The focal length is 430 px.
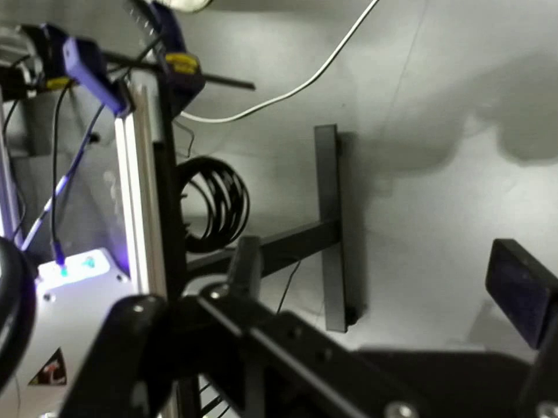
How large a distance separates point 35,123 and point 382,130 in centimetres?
87.2

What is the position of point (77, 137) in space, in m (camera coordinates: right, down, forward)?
(-0.246, -0.087, 0.533)

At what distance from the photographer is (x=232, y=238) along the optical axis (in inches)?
26.86

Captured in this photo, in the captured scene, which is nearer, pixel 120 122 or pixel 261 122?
pixel 120 122

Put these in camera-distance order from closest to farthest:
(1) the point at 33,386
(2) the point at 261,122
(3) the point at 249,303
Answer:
(3) the point at 249,303
(1) the point at 33,386
(2) the point at 261,122

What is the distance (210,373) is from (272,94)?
1.309m

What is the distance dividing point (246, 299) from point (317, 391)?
4.1 cm

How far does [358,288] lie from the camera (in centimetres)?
127.5

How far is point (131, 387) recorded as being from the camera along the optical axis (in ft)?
0.271

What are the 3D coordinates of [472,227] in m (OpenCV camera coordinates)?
(0.505, 0.048, 1.092)

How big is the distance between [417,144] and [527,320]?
1078mm

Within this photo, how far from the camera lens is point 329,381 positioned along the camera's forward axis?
77 millimetres

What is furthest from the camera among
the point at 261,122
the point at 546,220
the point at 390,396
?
the point at 261,122

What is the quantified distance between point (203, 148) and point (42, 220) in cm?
99.5

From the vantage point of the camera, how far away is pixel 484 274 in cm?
108.7

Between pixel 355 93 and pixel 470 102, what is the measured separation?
315mm

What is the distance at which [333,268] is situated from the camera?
1.243m

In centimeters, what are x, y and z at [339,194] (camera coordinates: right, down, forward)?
(17.1, -4.1, 120.3)

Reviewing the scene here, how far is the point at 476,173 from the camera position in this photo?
1.076 metres

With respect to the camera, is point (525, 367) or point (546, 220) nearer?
point (525, 367)

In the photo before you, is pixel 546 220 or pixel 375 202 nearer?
pixel 546 220

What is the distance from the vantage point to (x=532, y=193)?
1017mm

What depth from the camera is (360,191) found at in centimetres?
123.9
